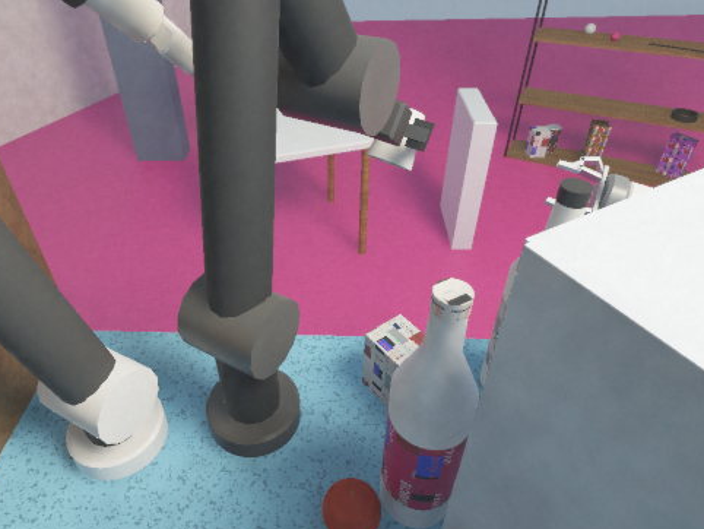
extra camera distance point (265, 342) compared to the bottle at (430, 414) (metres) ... 0.069
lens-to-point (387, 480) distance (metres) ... 0.524
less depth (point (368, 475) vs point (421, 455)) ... point (421, 455)
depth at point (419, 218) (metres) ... 2.091
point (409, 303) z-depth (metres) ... 1.704
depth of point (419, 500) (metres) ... 0.508
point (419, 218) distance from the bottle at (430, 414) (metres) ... 1.706
